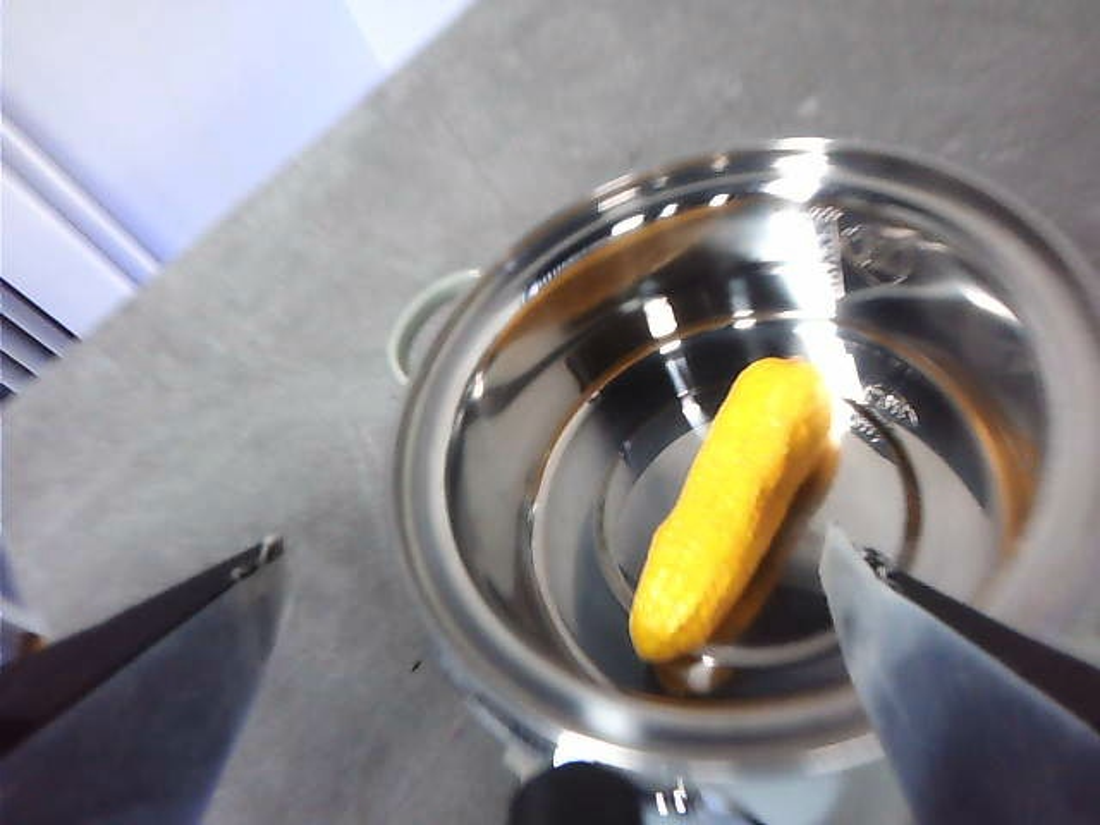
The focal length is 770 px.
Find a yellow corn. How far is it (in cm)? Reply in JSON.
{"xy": [731, 506], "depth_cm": 28.0}
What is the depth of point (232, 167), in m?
1.298
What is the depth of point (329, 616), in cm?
42.6
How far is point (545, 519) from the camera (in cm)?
34.9
